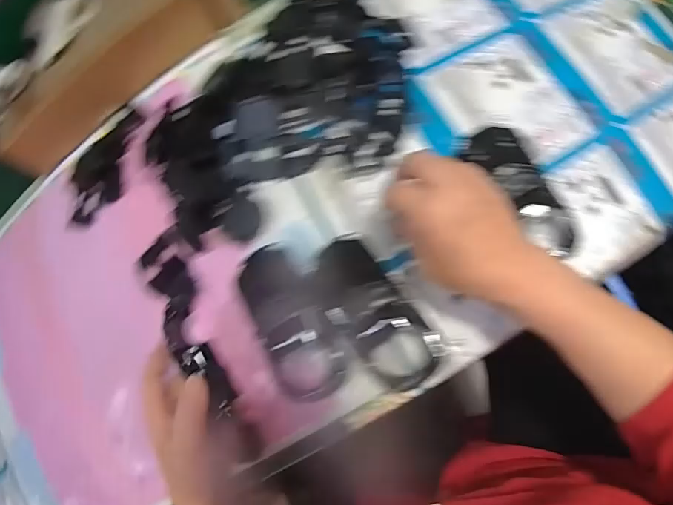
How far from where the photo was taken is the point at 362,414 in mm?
358

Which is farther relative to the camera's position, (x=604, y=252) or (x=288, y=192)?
(x=288, y=192)

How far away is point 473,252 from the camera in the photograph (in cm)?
27.8

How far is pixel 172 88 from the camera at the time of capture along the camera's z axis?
0.455 metres

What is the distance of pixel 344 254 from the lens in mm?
380

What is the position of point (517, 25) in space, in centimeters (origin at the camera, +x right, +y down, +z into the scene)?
(17.3, -23.2, 39.3)

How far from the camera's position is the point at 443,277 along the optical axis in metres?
0.293

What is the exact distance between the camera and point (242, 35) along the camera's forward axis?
45.7 cm

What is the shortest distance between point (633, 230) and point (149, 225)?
0.452 metres

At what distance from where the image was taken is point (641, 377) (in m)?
0.235

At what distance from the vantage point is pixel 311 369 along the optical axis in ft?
1.206

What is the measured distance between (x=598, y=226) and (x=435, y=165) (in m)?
0.158

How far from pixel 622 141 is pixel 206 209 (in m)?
0.391

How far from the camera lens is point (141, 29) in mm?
427

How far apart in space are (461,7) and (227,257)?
0.340 m

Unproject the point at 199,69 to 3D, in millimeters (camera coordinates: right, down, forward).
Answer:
(-160, -193, 455)

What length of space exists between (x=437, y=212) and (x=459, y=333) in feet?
0.383

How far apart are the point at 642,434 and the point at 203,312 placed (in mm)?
368

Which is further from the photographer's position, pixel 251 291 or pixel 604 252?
pixel 251 291

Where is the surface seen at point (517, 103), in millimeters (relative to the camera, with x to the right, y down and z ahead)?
(162, -139, 379)
